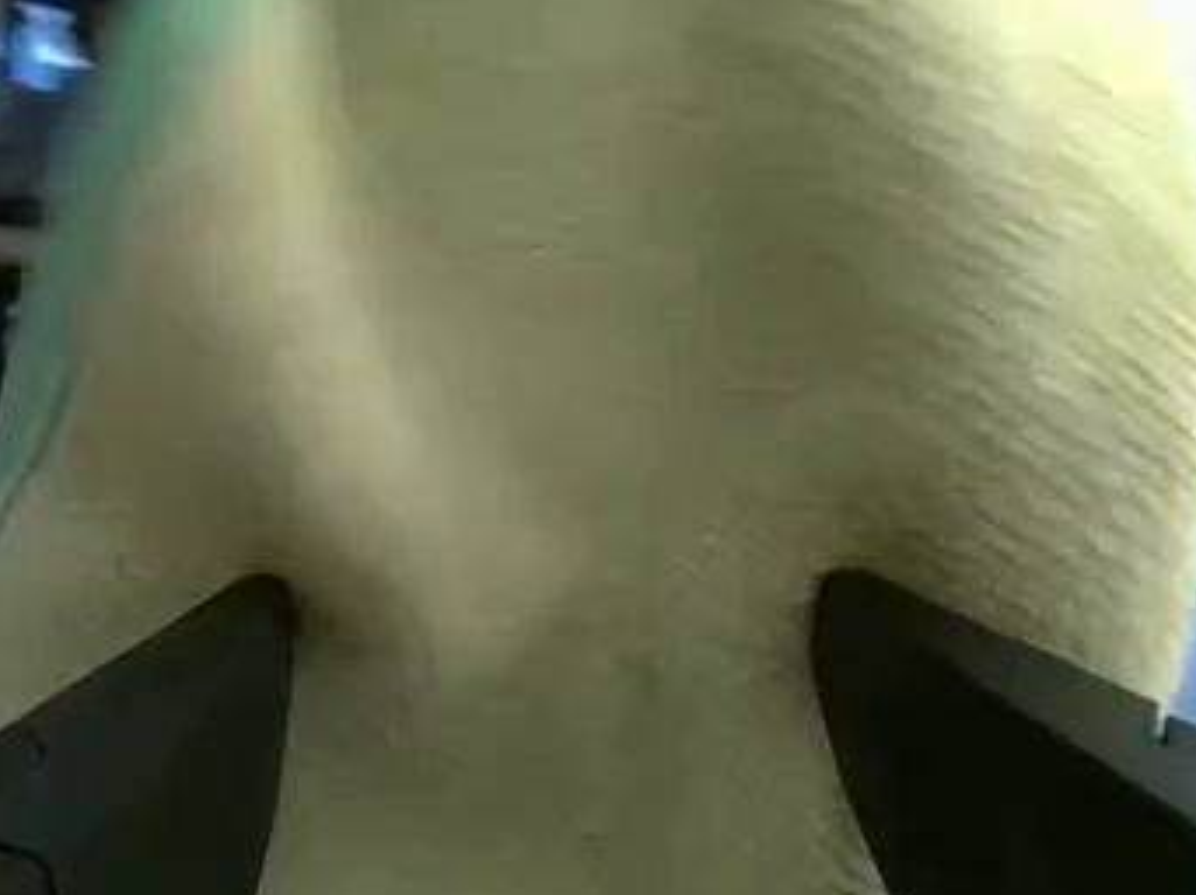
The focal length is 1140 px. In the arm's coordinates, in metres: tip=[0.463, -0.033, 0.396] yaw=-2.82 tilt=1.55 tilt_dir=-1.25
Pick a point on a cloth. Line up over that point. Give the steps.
Cloth: pixel (631, 274)
Spot straight below the gripper: (571, 618)
Gap right in the picture ≈ -0.001 m
Gap up in the picture ≈ 0.007 m
Picture right, in the arm's axes = (cos(yaw), sin(yaw)) = (cos(-2.82), sin(-2.82)) = (-0.949, -0.316)
Picture up, in the arm's axes = (-sin(yaw), cos(yaw)) = (0.316, -0.949)
Move = gap right × picture right + gap up × picture up = -0.001 × (-0.949, -0.316) + 0.007 × (0.316, -0.949) = (0.003, -0.006) m
Target = tip + move = (0.463, -0.033) + (0.003, -0.006) = (0.466, -0.039) m
Length of the move = √(0.003² + (-0.006)²) = 0.007 m
Lined up to begin with (within 0.02 m)? 0.007 < 0.02, so yes
